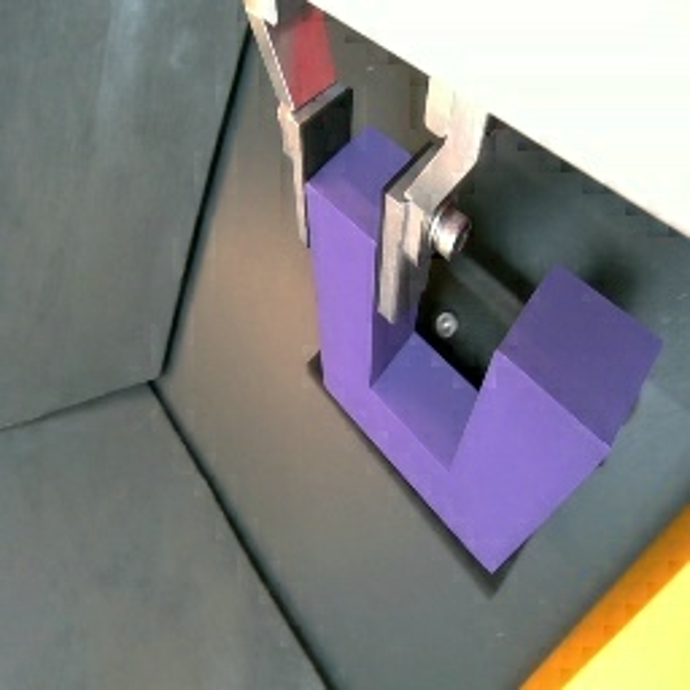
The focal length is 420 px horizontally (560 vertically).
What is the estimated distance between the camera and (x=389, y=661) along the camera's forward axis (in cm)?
25.8

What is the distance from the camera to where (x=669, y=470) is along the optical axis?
6.61 inches

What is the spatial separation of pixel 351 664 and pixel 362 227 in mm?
240

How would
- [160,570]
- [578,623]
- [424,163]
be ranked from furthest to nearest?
1. [160,570]
2. [578,623]
3. [424,163]

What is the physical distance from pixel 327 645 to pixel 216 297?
205 millimetres

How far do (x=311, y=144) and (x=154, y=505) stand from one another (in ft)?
0.957

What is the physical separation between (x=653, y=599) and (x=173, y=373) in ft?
1.122

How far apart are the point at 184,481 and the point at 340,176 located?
278mm

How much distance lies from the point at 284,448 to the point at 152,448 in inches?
5.48

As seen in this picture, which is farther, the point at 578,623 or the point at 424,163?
the point at 578,623

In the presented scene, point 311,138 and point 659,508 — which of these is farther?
point 659,508

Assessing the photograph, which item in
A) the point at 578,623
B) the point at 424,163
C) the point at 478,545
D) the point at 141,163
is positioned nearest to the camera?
the point at 424,163

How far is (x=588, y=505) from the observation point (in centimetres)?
18.6

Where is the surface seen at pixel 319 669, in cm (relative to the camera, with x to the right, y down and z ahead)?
(-1.3, 17.2, 29.4)

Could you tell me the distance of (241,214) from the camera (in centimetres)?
30.0

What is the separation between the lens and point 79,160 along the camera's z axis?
29.7 cm

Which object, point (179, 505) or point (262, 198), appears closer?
point (262, 198)

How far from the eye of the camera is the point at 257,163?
0.287 m

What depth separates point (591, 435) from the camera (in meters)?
0.095

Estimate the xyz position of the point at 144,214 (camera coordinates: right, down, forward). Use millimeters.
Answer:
(-145, -73, 313)

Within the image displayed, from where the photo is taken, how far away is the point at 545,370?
101 millimetres

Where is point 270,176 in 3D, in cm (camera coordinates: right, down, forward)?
(-4.4, -8.4, 28.0)

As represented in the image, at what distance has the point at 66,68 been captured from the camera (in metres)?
0.275
